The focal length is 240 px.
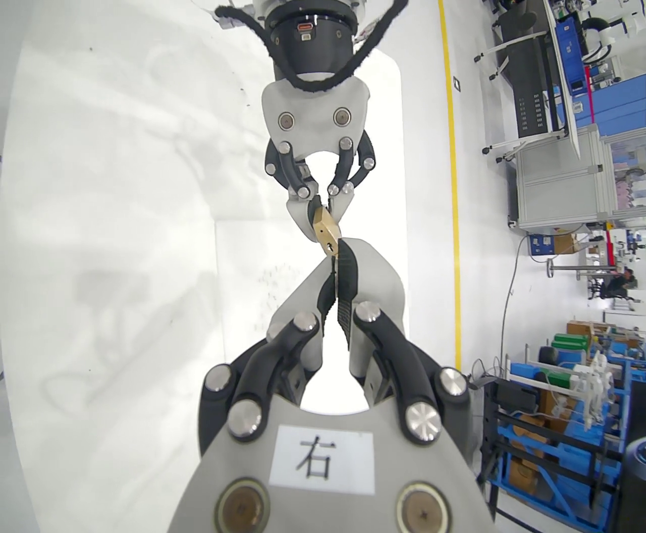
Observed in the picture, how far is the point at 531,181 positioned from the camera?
2.533m

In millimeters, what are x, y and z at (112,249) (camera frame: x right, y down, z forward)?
(-247, -5, 258)

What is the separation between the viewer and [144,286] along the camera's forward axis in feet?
0.900

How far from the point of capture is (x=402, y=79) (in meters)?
1.713

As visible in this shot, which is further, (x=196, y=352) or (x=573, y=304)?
(x=573, y=304)

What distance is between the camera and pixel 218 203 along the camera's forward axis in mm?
321

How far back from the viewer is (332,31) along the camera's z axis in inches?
5.67

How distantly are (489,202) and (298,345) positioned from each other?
9.541 feet

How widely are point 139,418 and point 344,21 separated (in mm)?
441

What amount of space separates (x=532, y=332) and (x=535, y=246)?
1129 millimetres

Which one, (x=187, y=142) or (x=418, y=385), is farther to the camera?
(x=187, y=142)

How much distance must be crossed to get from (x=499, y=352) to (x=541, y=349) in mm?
1562

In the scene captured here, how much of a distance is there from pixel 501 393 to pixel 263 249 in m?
2.428

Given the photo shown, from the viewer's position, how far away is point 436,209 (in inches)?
73.44

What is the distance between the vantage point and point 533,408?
1.688 metres

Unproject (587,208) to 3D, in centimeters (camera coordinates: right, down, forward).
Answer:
(246.4, -43.1, 211.7)

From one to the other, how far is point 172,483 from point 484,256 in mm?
2657

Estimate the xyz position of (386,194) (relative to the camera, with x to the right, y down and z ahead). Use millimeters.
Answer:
(124, -124, 494)

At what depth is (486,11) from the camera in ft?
9.098

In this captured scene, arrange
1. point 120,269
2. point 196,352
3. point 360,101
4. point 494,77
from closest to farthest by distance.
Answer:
1. point 360,101
2. point 120,269
3. point 196,352
4. point 494,77

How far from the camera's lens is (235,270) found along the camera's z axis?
0.330 m

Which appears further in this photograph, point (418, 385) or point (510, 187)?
point (510, 187)

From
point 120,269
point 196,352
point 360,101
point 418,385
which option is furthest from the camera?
point 196,352
